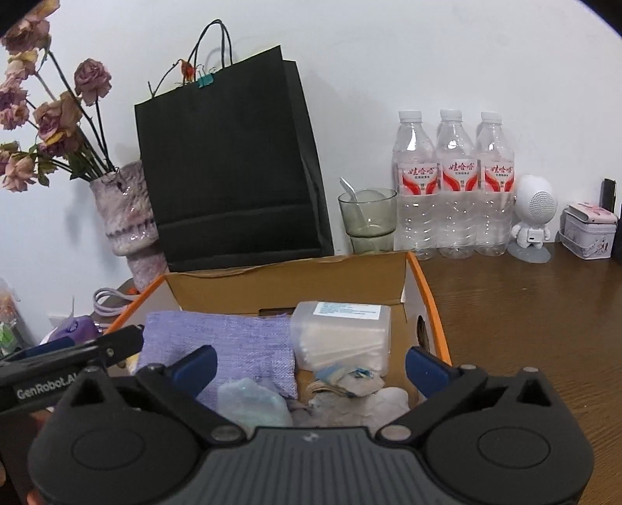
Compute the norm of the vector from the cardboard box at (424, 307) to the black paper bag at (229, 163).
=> 28.5 cm
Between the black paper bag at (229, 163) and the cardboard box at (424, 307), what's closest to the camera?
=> The cardboard box
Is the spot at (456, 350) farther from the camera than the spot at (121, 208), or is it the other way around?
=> The spot at (121, 208)
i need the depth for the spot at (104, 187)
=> 36.0 cm
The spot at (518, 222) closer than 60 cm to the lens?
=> Yes
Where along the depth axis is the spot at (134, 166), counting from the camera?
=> 37.8 cm
